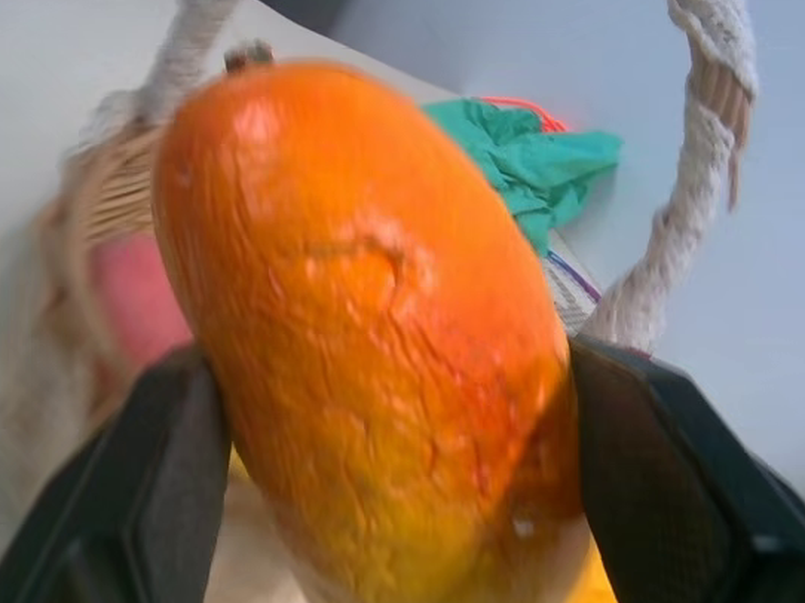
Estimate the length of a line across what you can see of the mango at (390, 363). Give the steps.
Real size ≈ 5.0 cm
Edge pixels: (230, 425), (551, 301)
Apparent size = √((551 - 230)² + (425 - 301)²) = 344 px
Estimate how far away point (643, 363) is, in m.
0.076
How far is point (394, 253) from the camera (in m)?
0.075
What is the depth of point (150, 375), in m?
0.077
